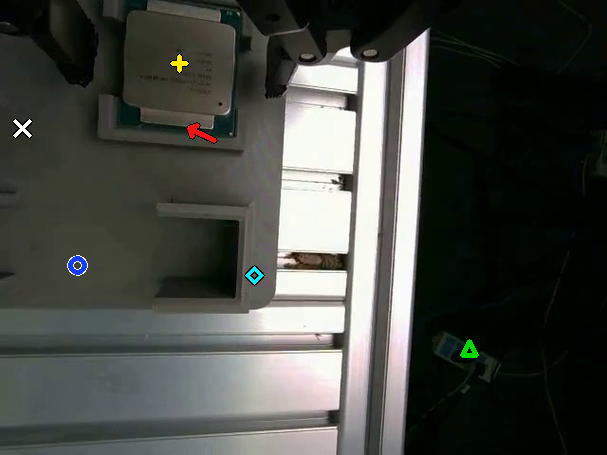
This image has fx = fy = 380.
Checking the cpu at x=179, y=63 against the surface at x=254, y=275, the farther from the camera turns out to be the surface at x=254, y=275.
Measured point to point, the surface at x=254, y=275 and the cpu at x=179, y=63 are 93 millimeters apart.
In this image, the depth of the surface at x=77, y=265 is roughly 153 millimeters.
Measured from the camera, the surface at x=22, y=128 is 144 millimeters away.
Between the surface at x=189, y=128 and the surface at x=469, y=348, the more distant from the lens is the surface at x=469, y=348.
